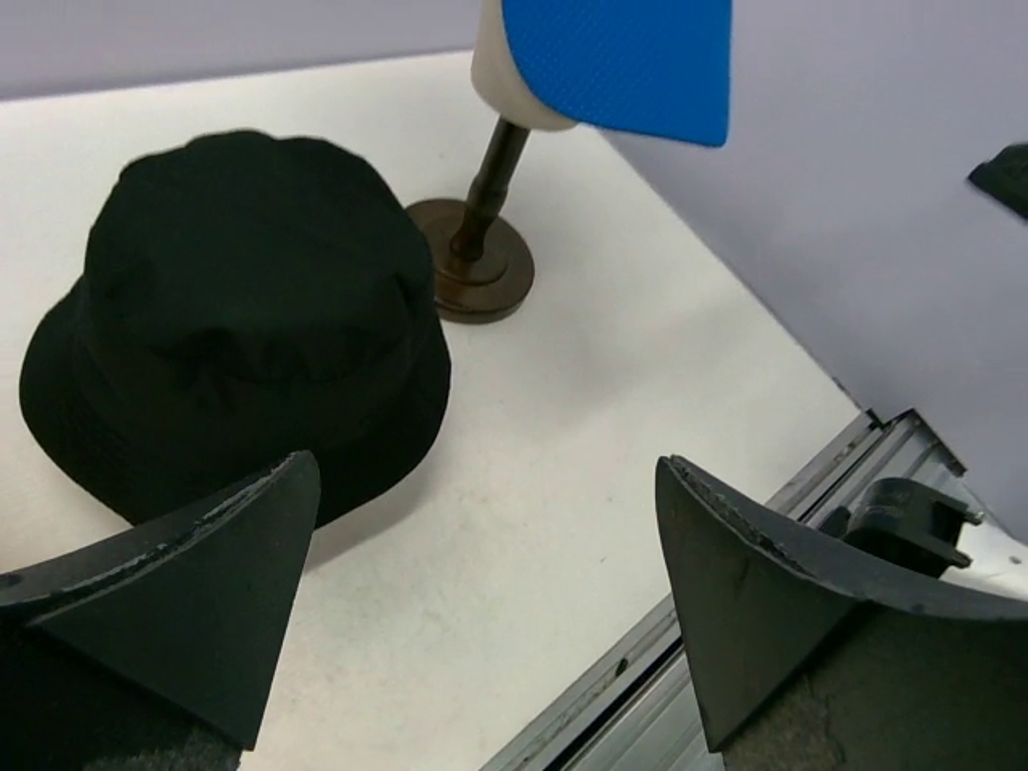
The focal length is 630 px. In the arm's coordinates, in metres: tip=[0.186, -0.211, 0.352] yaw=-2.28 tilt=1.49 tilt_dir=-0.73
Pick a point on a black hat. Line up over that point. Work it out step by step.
Black hat: pixel (248, 320)
Going straight down, the gripper lands at: (332, 691)
Gap right in the picture ≈ -0.081 m
Gap up in the picture ≈ 0.114 m
Picture right, in the arm's axes = (cos(yaw), sin(yaw)) = (cos(-2.28), sin(-2.28)) = (-0.651, -0.759)
Picture up, in the arm's axes = (-sin(yaw), cos(yaw)) = (0.759, -0.651)
Move = gap right × picture right + gap up × picture up = -0.081 × (-0.651, -0.759) + 0.114 × (0.759, -0.651) = (0.139, -0.013) m
New position = tip + move = (0.186, -0.211) + (0.139, -0.013) = (0.325, -0.224) m
Length of the move = √(0.139² + (-0.013)²) = 0.140 m
Lined up before the move (within 0.02 m)? 0.140 ≥ 0.02, so no
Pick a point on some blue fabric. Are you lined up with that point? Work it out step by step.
Blue fabric: pixel (622, 65)
Going straight down, the gripper lands at: (332, 691)
Gap right in the picture ≈ 0.074 m
Gap up in the picture ≈ 0.276 m
Picture right, in the arm's axes = (cos(yaw), sin(yaw)) = (cos(-2.28), sin(-2.28)) = (-0.651, -0.759)
Picture up, in the arm's axes = (-sin(yaw), cos(yaw)) = (0.759, -0.651)
Move = gap right × picture right + gap up × picture up = 0.074 × (-0.651, -0.759) + 0.276 × (0.759, -0.651) = (0.161, -0.236) m
New position = tip + move = (0.186, -0.211) + (0.161, -0.236) = (0.347, -0.447) m
Length of the move = √(0.161² + (-0.236)²) = 0.286 m
Lined up (within 0.02 m)? 0.286 ≥ 0.02, so no
